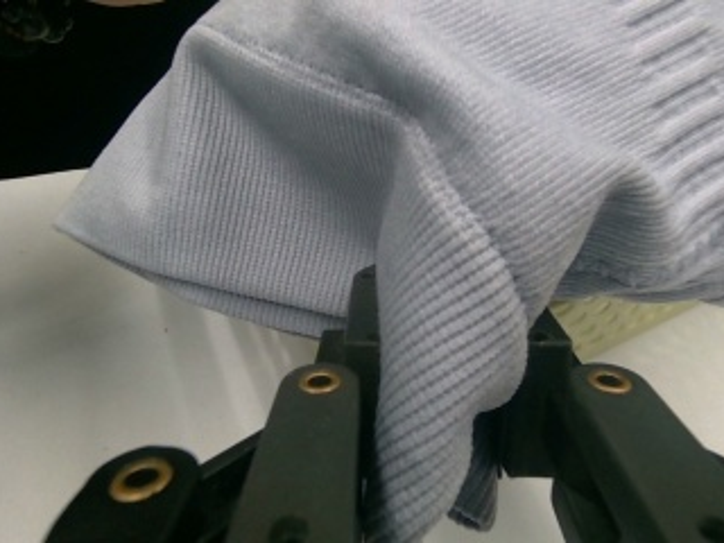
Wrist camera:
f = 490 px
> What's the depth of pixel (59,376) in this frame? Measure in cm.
around 22.7 centimetres
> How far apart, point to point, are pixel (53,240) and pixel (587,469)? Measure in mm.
around 308 millimetres
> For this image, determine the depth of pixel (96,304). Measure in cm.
around 25.8 centimetres
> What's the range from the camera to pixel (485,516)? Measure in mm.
around 85 millimetres
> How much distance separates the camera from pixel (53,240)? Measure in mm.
around 289 millimetres
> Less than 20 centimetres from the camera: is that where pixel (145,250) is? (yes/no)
yes
